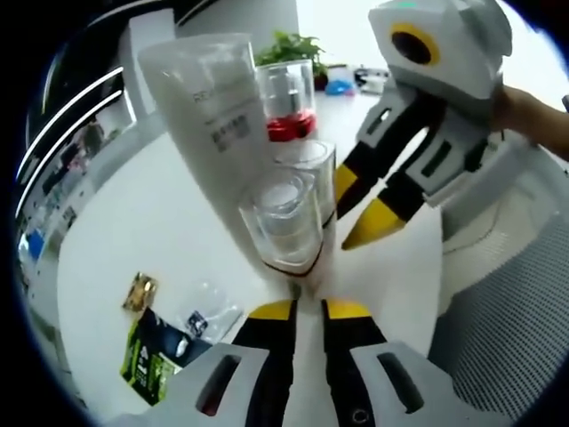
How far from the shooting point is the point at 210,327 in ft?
0.455

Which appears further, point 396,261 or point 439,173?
point 396,261

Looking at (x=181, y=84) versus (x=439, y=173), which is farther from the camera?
(x=439, y=173)

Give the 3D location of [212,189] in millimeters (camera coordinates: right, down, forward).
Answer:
(-38, -12, 72)

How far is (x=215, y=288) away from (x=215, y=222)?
0.096m

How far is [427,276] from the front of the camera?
0.154 meters

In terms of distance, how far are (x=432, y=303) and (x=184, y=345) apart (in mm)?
239

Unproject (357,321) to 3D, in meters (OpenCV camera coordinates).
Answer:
(0.026, 0.048, 0.077)

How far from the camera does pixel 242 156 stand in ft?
0.245

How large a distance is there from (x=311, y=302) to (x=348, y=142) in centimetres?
31.1

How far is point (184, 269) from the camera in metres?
0.185

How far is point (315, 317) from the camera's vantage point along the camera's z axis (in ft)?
0.475

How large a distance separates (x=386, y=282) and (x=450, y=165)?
0.395 ft

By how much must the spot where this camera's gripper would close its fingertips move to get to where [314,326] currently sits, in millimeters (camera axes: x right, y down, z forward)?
(12, 39, 15)

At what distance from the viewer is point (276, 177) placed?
89 millimetres

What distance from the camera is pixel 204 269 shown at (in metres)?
0.184

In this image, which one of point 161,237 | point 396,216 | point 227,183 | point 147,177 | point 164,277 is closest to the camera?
point 227,183

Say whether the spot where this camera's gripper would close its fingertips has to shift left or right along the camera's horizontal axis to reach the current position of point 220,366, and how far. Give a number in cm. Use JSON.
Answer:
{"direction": "left", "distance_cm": 2.5}

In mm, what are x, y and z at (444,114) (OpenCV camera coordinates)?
(87, -64, 78)

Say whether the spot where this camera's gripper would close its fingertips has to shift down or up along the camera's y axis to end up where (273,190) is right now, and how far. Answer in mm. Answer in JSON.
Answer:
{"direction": "up", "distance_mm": 63}

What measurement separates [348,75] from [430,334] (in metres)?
0.951

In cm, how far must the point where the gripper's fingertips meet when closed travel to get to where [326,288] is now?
4.6

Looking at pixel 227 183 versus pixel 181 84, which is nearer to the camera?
pixel 181 84

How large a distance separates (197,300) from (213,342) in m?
0.050

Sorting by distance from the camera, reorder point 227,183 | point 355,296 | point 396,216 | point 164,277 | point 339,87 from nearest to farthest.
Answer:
point 227,183 → point 396,216 → point 355,296 → point 164,277 → point 339,87

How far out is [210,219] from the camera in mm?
238

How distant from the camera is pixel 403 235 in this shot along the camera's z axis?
191mm
